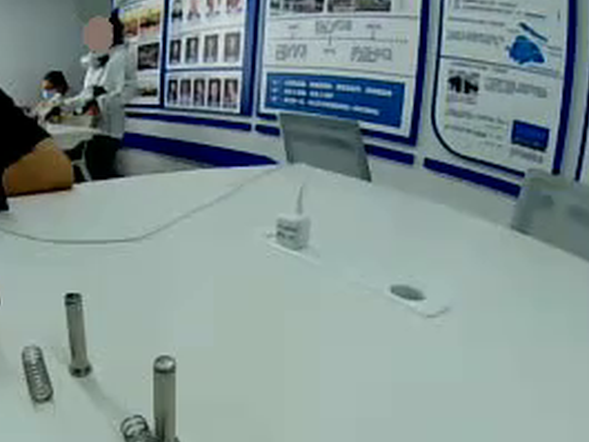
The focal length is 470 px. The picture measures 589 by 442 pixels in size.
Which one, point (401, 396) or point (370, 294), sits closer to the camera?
point (401, 396)

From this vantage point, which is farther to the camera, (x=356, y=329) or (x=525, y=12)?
(x=525, y=12)

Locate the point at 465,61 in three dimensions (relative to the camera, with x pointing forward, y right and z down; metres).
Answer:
(2.068, 0.826, -0.794)

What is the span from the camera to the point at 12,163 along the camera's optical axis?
29.51 inches

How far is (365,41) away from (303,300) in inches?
90.39

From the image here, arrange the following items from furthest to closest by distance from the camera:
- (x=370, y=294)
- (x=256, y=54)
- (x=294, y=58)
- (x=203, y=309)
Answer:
(x=256, y=54)
(x=294, y=58)
(x=370, y=294)
(x=203, y=309)

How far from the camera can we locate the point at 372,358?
355mm

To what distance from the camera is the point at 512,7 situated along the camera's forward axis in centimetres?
184.8

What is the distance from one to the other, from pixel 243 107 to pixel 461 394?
9.965ft

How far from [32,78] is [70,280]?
14.173 ft

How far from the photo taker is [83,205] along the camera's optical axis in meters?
0.716

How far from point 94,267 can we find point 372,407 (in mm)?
326

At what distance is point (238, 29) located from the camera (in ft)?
10.139

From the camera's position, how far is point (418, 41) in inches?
87.32

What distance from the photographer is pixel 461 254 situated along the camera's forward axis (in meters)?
0.692

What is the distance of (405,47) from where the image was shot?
2280mm

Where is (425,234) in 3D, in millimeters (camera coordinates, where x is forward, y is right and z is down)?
(772, 221, 16)

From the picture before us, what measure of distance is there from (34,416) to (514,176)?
6.990 ft

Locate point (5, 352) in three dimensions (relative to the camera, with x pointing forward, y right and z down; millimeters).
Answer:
(290, -214, 90)

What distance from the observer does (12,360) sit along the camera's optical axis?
28.1cm

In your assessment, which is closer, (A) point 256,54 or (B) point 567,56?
(B) point 567,56

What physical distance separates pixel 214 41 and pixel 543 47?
7.527ft

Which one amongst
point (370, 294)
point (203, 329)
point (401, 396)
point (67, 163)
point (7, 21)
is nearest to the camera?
point (401, 396)
